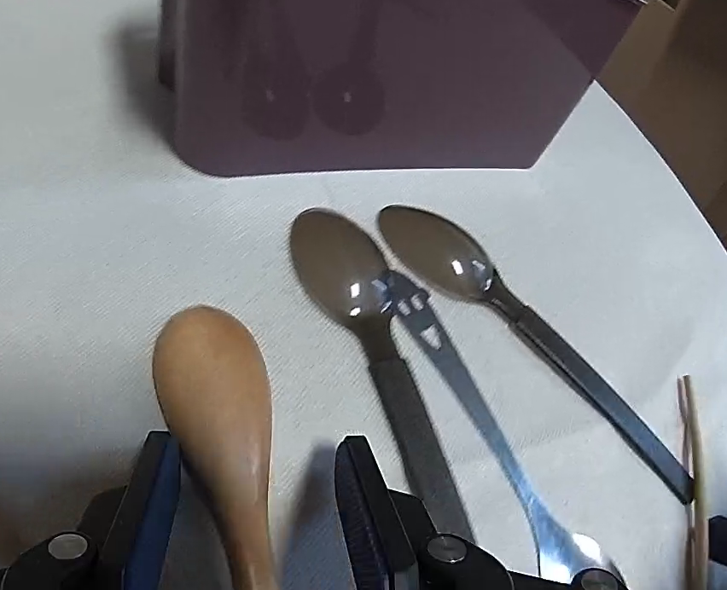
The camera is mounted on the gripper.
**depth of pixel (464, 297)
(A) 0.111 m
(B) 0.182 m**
(B)

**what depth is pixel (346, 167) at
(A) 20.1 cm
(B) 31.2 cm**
(A)

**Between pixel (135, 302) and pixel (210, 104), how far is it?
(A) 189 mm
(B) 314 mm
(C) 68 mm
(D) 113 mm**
(C)

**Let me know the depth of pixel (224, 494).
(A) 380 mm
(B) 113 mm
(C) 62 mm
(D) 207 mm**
(B)

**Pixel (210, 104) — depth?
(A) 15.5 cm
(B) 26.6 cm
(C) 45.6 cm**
(A)

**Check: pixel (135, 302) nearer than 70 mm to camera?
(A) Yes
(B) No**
(B)

